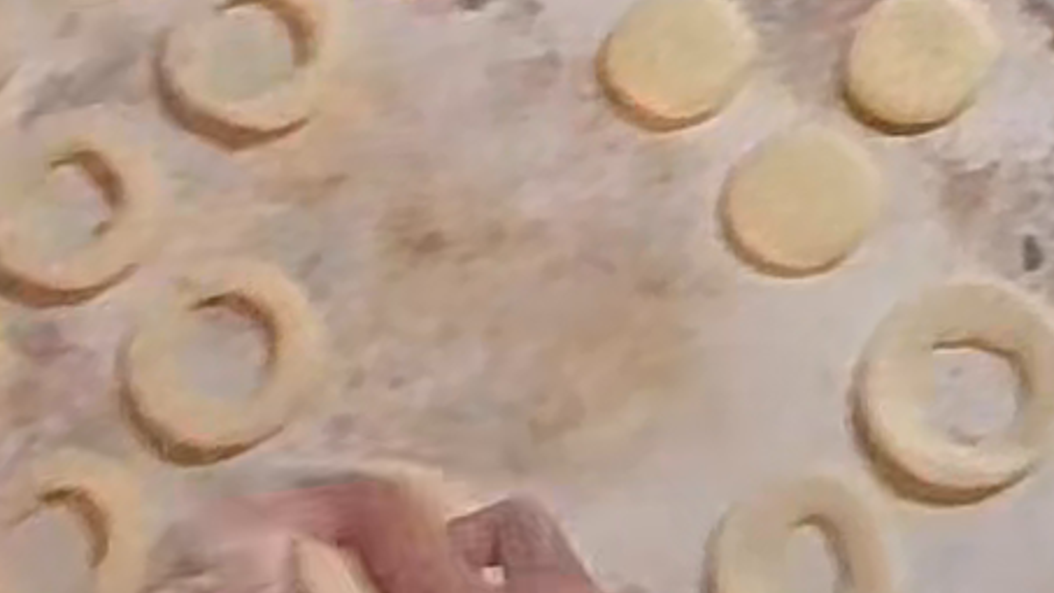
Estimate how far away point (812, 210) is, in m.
0.574
